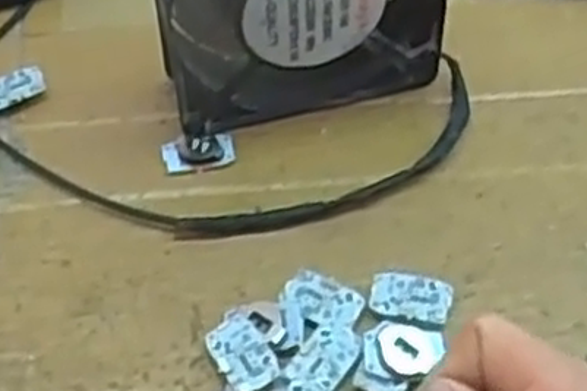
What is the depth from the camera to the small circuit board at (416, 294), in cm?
37.4
